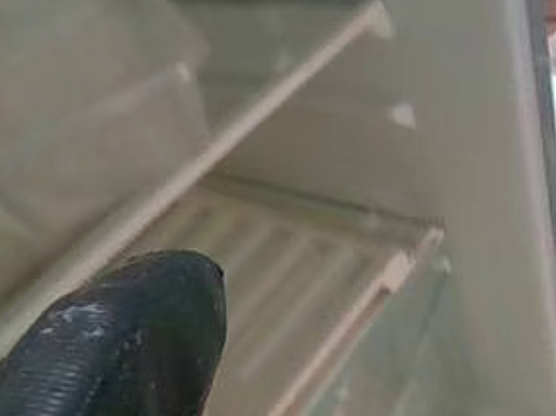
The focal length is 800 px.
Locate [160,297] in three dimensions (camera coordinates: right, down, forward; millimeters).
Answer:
(-12, 9, 85)

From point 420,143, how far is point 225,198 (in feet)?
0.580

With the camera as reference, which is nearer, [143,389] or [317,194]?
[143,389]

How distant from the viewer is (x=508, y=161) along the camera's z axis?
50.1cm

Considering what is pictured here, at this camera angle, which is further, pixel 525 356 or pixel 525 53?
pixel 525 356

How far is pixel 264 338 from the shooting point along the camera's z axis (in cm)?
51.4

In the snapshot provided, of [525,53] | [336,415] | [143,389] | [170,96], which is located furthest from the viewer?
[336,415]

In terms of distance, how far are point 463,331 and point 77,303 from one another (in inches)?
23.06

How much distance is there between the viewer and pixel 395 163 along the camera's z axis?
0.555 meters

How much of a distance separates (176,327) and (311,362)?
411 millimetres

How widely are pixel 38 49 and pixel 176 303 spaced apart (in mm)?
377

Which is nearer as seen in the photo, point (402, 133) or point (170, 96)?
point (170, 96)

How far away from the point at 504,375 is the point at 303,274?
0.707ft

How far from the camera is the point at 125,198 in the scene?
37.6 centimetres

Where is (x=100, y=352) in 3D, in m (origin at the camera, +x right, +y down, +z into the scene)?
(-0.015, 0.013, 0.072)

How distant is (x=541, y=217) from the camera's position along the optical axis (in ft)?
1.700

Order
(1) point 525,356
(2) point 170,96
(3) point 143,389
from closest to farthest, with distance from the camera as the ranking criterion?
(3) point 143,389
(2) point 170,96
(1) point 525,356

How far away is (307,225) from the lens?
58.8cm

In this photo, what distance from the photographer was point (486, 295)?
1.942 feet

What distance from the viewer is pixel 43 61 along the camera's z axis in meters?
0.425

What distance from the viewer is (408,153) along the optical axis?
0.543 metres

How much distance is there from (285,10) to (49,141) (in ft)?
0.711

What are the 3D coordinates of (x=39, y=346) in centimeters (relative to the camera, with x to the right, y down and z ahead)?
(-2.0, 1.2, 7.3)
